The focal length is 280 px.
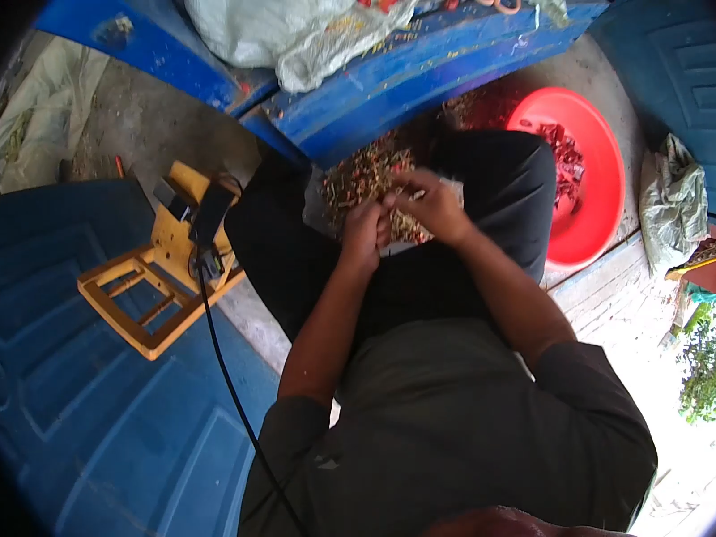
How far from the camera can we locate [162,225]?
603 millimetres

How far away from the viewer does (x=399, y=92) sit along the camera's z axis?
41.8 cm

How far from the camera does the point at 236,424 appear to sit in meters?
0.65

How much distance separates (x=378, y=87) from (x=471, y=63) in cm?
24.4

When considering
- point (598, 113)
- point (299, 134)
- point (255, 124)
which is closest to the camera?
point (255, 124)

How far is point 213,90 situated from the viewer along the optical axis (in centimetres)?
23.2

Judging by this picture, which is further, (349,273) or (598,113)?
(598,113)

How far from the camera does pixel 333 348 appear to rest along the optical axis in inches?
15.70

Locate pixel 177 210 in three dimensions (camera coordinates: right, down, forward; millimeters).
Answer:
(-430, -134, 539)

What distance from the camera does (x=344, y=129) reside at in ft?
1.50

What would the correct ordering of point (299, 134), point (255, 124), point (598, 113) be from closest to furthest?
point (255, 124)
point (299, 134)
point (598, 113)

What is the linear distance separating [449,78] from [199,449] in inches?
41.80

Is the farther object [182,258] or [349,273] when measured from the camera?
[182,258]

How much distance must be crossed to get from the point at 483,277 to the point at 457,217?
0.309 ft

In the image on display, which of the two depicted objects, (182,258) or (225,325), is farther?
(225,325)

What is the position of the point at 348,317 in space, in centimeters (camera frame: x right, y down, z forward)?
(-1.5, 7.4, 41.2)

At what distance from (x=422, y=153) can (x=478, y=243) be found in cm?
55.1

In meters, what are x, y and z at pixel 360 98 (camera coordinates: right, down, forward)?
(0.000, -0.269, 0.377)

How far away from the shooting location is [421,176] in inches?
15.13

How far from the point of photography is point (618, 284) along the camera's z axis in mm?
1003

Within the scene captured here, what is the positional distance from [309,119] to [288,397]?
0.41 meters

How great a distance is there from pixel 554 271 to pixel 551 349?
90.8cm

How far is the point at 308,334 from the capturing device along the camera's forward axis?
405mm
